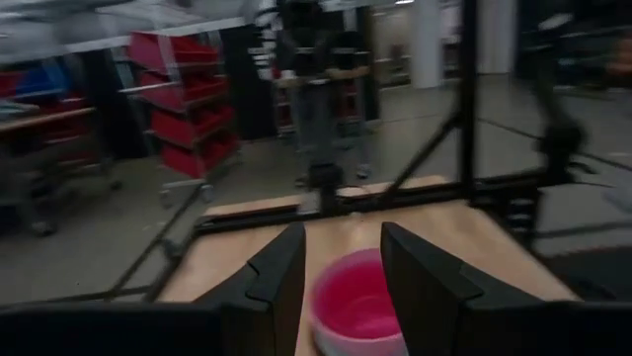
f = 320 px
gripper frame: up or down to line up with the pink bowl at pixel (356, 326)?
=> down
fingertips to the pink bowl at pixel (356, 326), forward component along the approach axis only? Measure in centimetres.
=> 20.5
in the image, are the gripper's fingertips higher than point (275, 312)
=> yes
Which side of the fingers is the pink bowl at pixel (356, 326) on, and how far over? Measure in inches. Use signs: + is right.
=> 1.4
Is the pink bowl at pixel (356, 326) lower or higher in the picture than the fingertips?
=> lower
